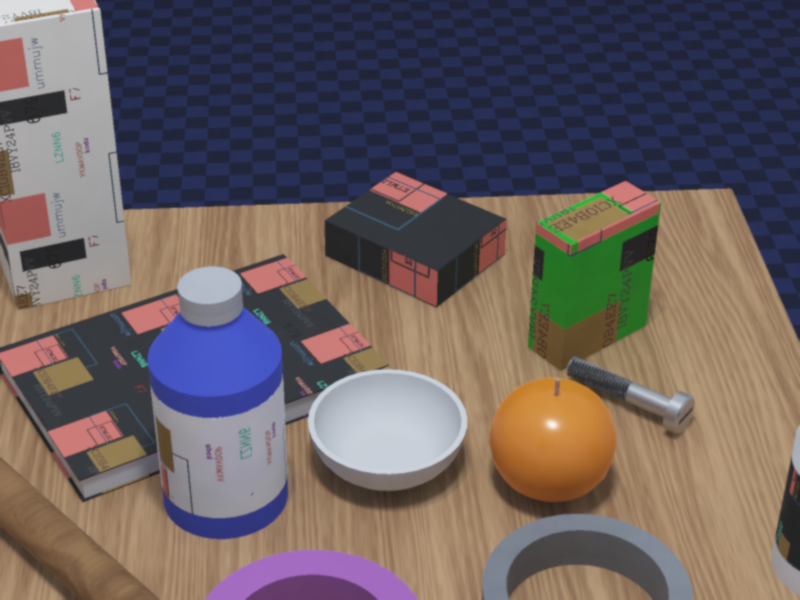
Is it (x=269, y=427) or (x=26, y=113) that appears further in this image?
(x=26, y=113)

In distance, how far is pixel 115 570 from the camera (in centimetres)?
76.3

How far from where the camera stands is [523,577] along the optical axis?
0.79 m

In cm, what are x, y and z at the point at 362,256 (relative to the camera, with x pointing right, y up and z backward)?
(-2.3, 2.7, -99.2)

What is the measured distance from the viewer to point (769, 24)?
312.5 centimetres

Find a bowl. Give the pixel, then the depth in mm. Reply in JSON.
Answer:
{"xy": [387, 428], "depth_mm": 877}

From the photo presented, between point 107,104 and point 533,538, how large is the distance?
0.35 metres

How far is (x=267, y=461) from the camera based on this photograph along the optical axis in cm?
79.9

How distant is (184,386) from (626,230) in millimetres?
277

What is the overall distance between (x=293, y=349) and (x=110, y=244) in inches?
5.46

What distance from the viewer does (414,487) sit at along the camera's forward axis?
2.776ft

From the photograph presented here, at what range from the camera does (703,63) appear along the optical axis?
3.00m

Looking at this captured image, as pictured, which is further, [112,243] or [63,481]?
[112,243]

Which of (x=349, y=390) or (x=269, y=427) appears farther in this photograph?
(x=349, y=390)

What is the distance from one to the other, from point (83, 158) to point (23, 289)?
92 millimetres

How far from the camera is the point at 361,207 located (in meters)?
1.01

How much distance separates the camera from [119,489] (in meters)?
0.84

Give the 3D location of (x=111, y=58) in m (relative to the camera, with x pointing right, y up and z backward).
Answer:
(-0.535, 0.448, -2.996)
